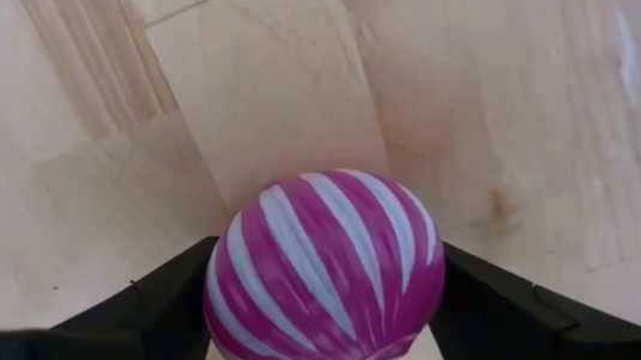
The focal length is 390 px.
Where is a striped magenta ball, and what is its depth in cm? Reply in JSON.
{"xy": [325, 281], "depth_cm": 6.4}
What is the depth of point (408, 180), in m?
0.107
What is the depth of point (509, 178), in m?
0.106
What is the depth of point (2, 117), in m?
0.103
